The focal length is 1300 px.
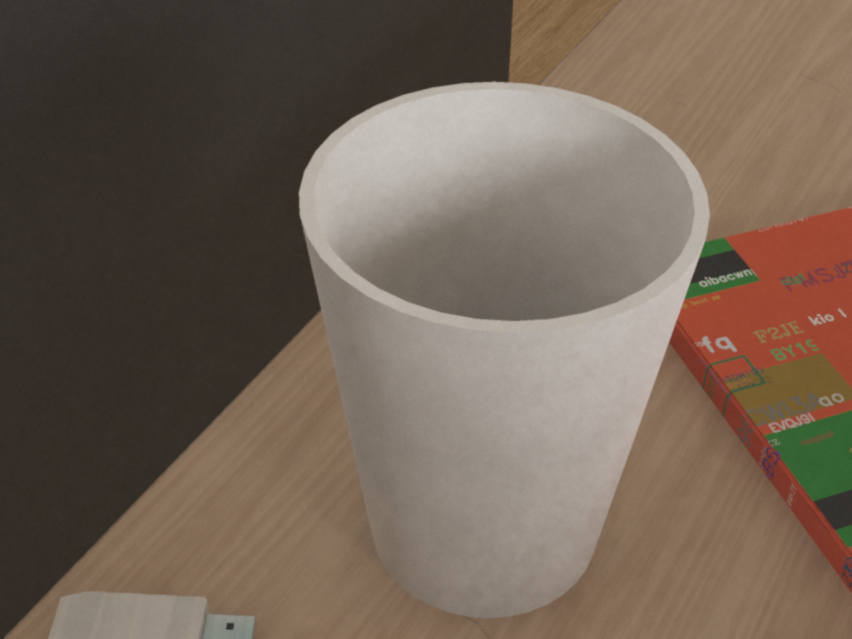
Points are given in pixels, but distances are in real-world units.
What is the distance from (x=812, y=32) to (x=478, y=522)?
0.324 m

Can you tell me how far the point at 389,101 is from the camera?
0.292 m

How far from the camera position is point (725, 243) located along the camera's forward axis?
412 mm

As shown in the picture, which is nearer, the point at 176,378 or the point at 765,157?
the point at 765,157

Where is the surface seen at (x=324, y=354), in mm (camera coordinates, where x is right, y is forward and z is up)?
(-30, 387, -11)

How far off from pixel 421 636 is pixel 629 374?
9.5cm

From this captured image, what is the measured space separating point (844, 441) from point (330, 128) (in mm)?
332

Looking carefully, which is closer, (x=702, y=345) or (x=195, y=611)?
(x=195, y=611)

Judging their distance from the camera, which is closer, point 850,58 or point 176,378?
point 850,58

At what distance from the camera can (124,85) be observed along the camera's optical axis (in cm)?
47.0

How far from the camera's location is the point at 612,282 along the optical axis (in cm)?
30.8

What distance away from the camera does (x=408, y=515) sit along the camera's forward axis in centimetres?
29.5

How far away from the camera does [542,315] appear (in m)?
0.329

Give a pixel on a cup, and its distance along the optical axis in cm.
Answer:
(488, 401), 25.3 cm

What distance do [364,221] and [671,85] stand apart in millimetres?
236

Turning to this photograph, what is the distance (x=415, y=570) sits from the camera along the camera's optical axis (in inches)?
12.32

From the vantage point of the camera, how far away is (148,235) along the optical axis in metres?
0.516

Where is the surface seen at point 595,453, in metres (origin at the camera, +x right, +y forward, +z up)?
(0.036, 0.277, -0.029)
